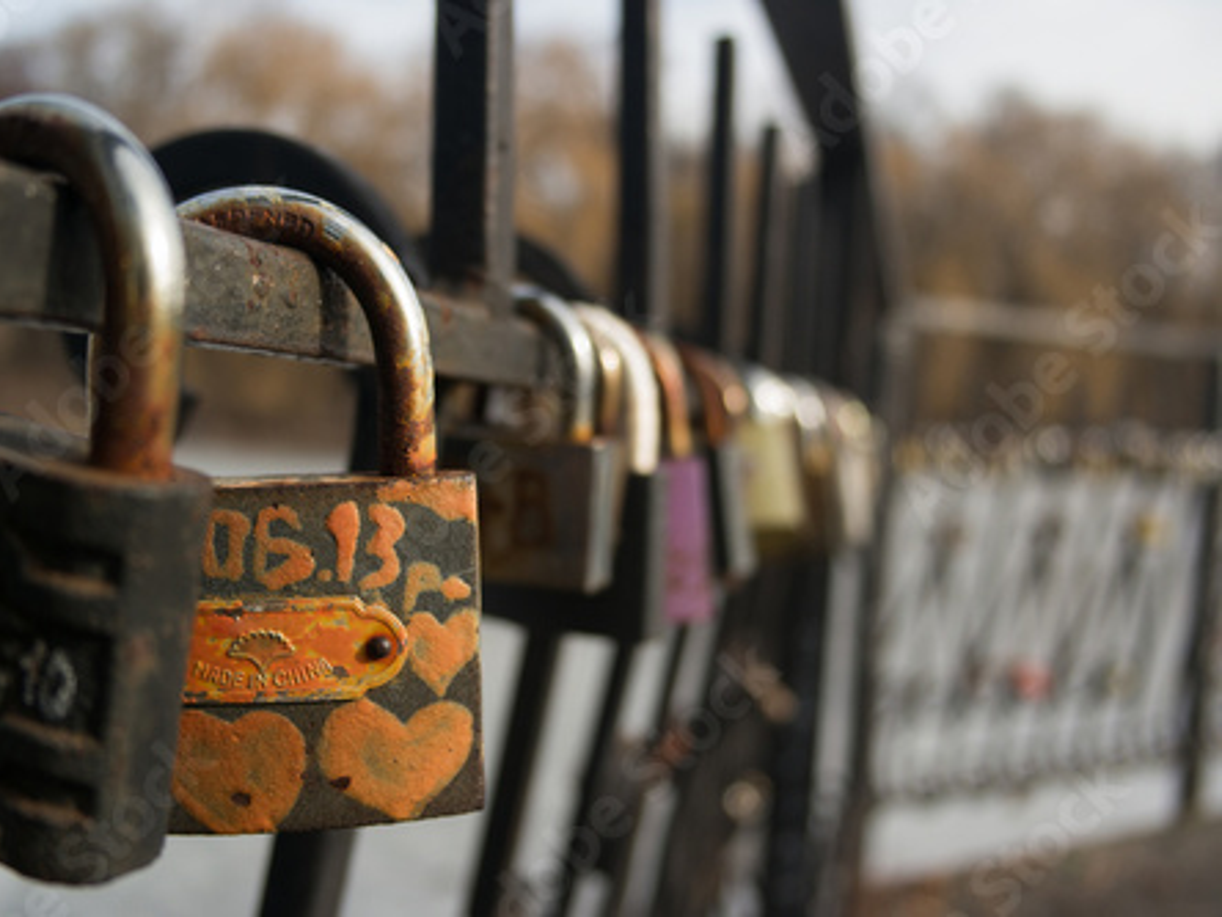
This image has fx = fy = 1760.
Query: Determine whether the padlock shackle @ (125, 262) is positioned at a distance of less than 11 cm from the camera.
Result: no
